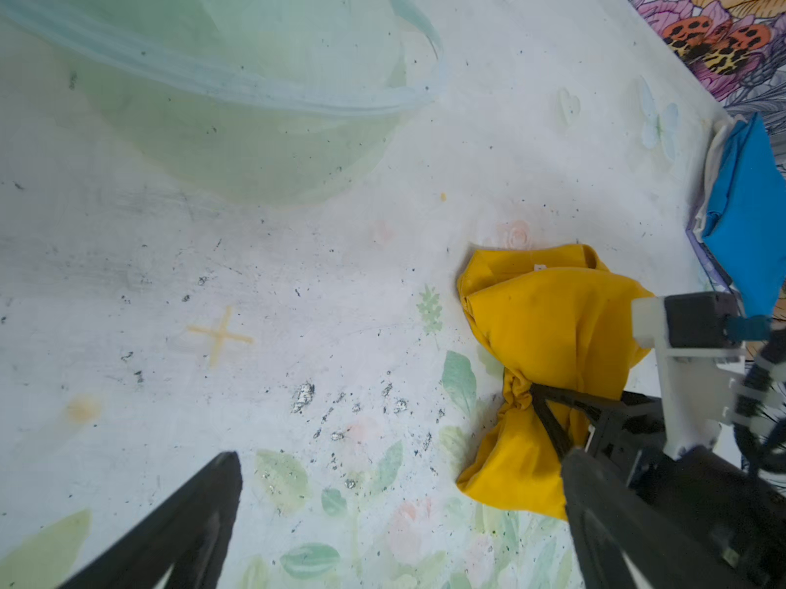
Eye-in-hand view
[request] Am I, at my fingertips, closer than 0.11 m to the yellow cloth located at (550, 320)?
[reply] nope
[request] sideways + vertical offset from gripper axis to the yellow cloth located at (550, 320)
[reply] right: 0.117 m, down: 0.052 m
